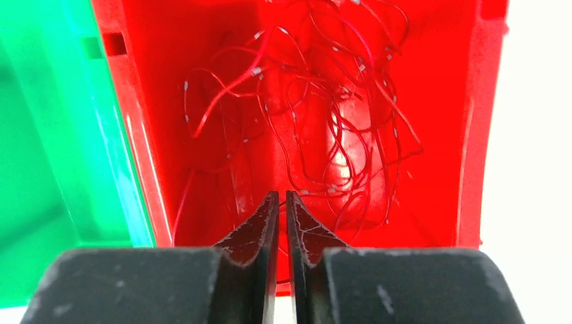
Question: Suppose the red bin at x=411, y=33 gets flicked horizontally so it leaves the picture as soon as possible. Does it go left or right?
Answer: right

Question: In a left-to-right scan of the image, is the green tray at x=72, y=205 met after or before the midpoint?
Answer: before

